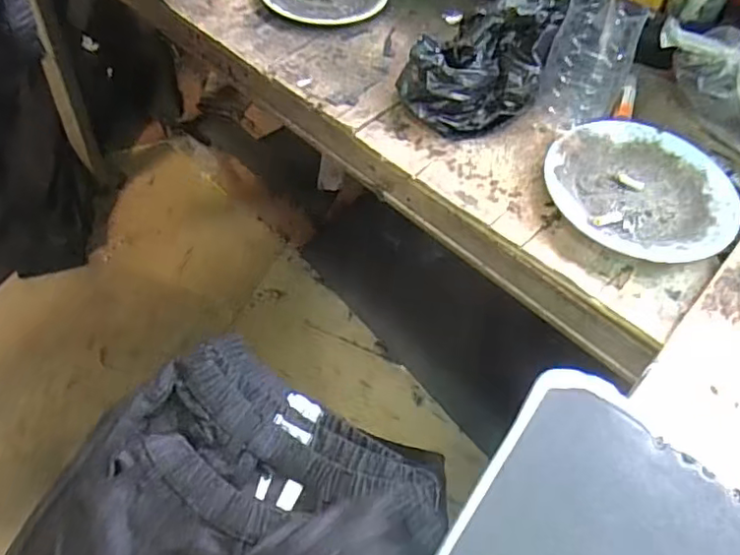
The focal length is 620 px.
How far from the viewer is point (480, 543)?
0.42 m

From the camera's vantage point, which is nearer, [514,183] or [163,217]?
[514,183]

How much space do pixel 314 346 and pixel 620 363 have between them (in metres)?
0.89

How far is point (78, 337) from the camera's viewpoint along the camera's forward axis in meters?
1.39

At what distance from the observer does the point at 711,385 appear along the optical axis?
51.7 centimetres

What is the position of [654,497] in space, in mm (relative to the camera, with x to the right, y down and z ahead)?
(207, 160, 448)

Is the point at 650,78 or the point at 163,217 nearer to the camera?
the point at 650,78

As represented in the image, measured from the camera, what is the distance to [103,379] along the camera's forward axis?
4.407ft

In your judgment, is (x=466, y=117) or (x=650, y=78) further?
(x=650, y=78)

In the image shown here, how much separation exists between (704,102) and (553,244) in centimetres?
28.1

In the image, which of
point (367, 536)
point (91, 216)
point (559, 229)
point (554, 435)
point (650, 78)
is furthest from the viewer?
point (91, 216)

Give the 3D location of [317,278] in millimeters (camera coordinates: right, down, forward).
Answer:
(-128, 4, 1499)

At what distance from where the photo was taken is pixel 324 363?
1387 millimetres

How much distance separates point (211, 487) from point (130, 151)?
49.04 inches

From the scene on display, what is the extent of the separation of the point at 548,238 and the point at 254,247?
1030 mm

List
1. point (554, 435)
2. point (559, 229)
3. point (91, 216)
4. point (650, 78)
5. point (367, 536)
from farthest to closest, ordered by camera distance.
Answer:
point (91, 216) > point (650, 78) > point (559, 229) > point (554, 435) > point (367, 536)

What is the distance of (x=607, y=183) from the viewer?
25.95 inches

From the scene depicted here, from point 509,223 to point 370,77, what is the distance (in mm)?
265

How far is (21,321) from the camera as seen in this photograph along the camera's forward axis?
141.0cm

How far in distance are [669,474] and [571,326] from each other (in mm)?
202

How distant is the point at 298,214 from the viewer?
5.239ft

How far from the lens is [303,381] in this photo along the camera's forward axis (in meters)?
1.37

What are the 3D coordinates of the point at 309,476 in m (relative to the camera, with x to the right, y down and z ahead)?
(-0.065, 0.215, 0.665)
